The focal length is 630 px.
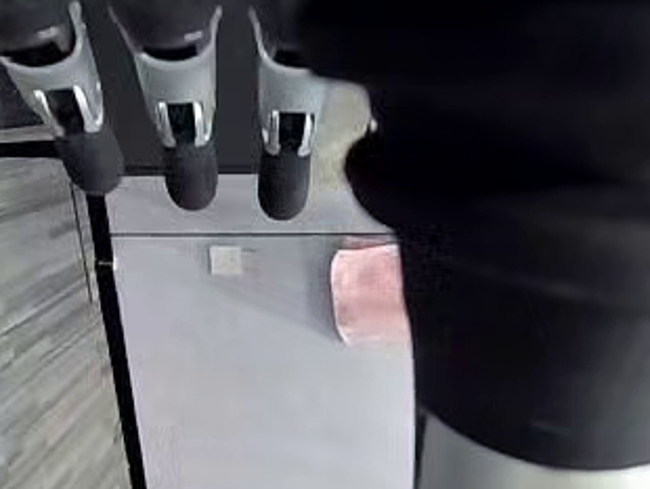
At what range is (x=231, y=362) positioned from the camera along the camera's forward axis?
166.9cm

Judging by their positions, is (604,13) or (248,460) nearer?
(604,13)

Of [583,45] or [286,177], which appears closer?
[583,45]

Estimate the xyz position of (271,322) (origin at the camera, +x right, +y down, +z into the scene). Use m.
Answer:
(-0.144, 0.203, 1.631)

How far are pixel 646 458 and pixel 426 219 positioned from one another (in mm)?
41

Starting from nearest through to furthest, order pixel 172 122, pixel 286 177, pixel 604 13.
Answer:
pixel 604 13
pixel 172 122
pixel 286 177

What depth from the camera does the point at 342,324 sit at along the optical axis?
5.140ft

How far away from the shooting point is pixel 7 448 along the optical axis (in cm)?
117.3

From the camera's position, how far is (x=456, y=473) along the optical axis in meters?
0.086

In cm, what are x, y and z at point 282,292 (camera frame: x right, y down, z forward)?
(-11.4, 12.5, 161.0)

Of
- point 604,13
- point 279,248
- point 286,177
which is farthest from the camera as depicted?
point 279,248

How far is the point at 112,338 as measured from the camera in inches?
66.03

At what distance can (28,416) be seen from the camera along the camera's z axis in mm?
1261

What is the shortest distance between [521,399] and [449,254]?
0.018 metres

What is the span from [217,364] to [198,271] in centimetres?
26.3

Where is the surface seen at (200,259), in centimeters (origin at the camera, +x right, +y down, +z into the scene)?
(-32.4, 3.9, 160.7)

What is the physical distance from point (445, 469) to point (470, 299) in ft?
0.108

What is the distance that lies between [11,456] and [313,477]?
84.6 centimetres

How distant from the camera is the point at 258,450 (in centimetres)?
172.5

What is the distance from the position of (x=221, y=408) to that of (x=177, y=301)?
1.083ft

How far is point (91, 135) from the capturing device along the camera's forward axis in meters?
0.149

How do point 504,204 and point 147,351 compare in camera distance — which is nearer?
point 504,204

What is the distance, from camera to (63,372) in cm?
142.2
